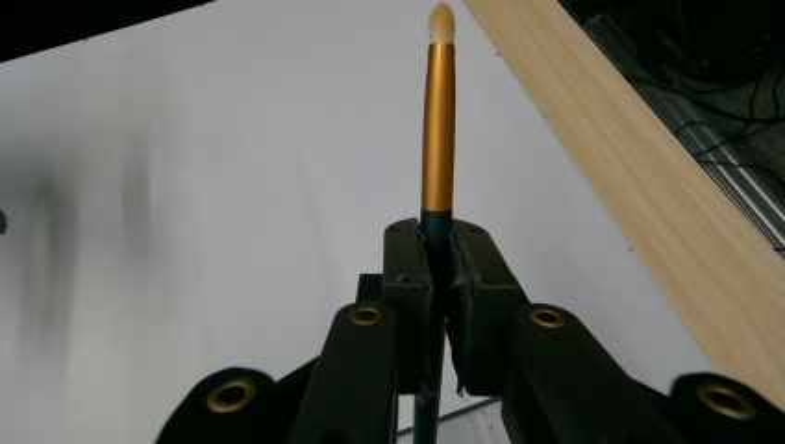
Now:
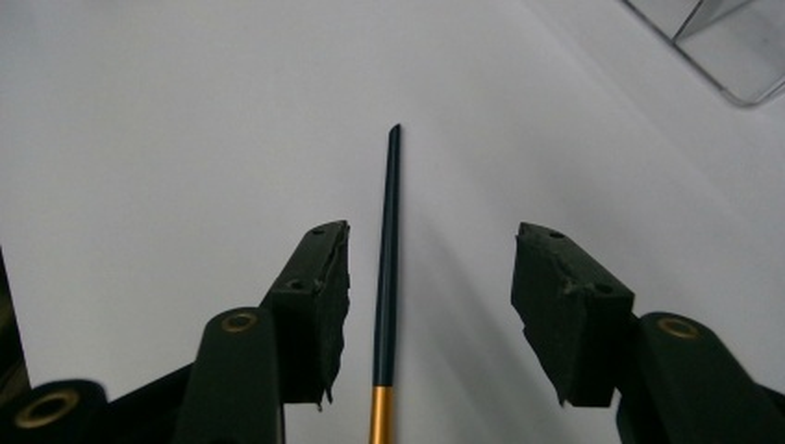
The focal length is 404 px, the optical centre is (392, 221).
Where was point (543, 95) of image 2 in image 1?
out of view
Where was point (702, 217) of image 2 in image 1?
out of view
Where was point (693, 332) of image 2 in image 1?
on the gripper
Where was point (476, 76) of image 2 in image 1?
out of view
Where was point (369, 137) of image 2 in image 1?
out of view
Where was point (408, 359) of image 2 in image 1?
out of view
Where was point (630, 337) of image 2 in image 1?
on the gripper
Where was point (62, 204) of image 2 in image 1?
out of view
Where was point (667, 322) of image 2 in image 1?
on the gripper
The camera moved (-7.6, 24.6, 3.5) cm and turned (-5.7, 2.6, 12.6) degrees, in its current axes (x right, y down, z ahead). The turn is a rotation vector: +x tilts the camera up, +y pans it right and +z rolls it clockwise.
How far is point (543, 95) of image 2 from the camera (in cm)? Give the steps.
Match in image 1: out of view, so can't triangulate
Depth ~ 18.0 cm
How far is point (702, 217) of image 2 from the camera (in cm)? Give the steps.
Match in image 1: out of view, so can't triangulate
Depth ~ 15.3 cm
